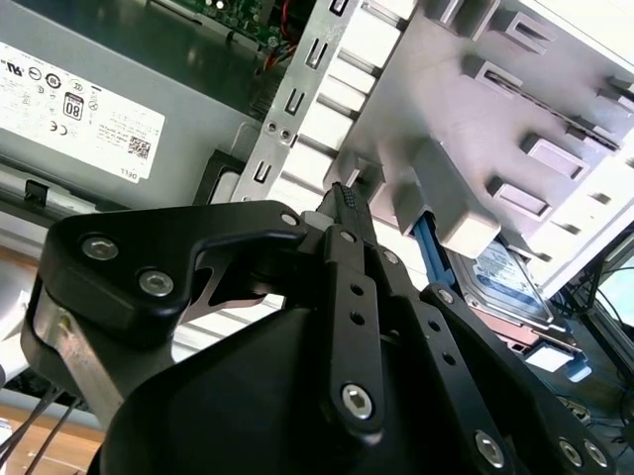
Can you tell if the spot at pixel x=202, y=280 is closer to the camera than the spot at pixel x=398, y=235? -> yes
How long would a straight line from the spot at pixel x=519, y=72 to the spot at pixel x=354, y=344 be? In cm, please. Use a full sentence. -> The distance separating the spot at pixel x=519, y=72 and the spot at pixel x=354, y=344 is roughly 32 centimetres.
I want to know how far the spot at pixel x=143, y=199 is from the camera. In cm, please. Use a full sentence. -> The camera is separated from the spot at pixel x=143, y=199 by 21 centimetres.
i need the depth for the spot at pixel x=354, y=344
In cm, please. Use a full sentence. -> From the viewpoint of this photo, the spot at pixel x=354, y=344 is 8 centimetres away.
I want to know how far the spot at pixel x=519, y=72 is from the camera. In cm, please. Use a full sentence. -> The spot at pixel x=519, y=72 appears at a camera distance of 31 centimetres.
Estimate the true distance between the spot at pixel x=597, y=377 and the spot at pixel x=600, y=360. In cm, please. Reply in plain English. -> Straight-line distance, the spot at pixel x=597, y=377 to the spot at pixel x=600, y=360: 12 centimetres.
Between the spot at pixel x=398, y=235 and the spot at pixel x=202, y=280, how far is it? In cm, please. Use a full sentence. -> The distance of the spot at pixel x=202, y=280 from the spot at pixel x=398, y=235 is about 33 centimetres.
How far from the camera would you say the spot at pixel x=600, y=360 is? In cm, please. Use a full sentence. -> The distance between the lens and the spot at pixel x=600, y=360 is 166 centimetres.
